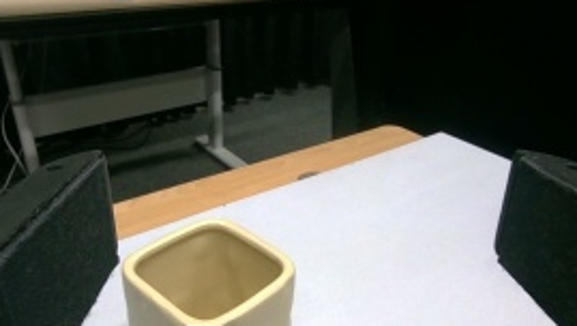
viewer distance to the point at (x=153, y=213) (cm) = 54
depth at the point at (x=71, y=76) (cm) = 204
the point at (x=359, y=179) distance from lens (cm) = 60
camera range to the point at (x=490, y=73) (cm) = 126
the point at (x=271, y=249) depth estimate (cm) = 28
